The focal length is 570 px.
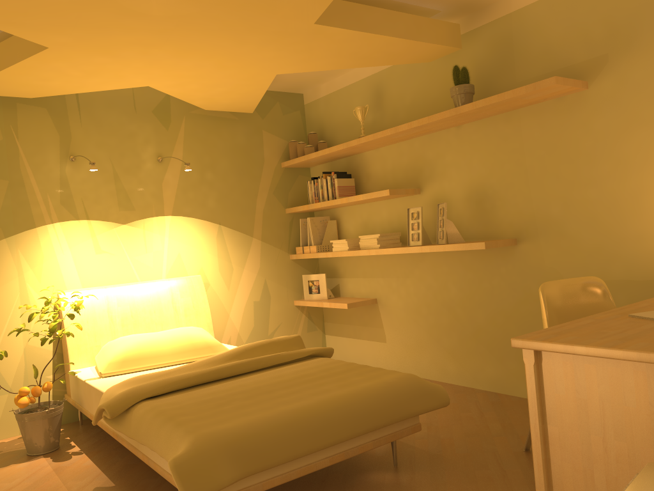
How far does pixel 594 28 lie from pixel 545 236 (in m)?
1.13

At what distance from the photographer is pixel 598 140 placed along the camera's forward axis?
2.97m

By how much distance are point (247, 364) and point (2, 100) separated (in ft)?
7.97

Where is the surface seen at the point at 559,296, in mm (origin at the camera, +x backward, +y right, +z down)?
(-2595, 1064, 233)

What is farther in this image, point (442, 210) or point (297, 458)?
point (442, 210)

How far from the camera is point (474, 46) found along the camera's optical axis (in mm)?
3554

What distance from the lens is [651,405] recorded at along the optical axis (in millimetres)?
1438

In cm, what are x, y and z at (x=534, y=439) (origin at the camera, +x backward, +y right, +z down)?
(-170, 62, 58)

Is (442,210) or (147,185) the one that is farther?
(147,185)

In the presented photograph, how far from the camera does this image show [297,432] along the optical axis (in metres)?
2.12

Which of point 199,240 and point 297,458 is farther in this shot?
point 199,240

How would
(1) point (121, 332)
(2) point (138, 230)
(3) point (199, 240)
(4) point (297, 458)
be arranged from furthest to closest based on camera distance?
(3) point (199, 240), (2) point (138, 230), (1) point (121, 332), (4) point (297, 458)

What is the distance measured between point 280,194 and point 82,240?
1.66 meters

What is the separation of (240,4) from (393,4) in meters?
1.13

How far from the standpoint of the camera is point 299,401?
230 cm

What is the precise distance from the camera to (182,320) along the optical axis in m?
4.14

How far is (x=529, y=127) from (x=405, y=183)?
1.07 meters

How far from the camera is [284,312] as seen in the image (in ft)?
16.0

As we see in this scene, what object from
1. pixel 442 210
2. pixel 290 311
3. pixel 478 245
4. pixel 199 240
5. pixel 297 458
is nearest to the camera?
pixel 297 458

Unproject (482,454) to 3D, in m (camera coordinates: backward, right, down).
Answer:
(-2.65, 0.73, 0.98)

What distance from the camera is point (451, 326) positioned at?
12.8 ft

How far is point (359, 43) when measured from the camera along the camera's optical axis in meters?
3.18

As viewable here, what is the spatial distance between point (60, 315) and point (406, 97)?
281 cm
